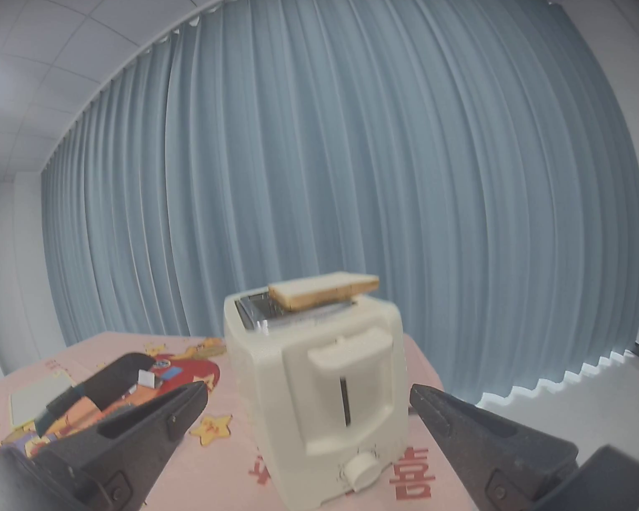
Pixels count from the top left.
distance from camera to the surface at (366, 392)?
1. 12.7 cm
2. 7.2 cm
1
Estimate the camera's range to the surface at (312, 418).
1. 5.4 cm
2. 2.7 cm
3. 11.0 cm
3
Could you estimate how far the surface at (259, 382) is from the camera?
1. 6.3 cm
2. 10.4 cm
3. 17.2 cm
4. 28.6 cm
2
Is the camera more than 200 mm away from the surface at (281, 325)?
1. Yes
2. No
2
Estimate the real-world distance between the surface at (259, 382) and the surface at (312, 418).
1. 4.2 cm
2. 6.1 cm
1
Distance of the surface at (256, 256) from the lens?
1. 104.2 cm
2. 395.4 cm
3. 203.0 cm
1
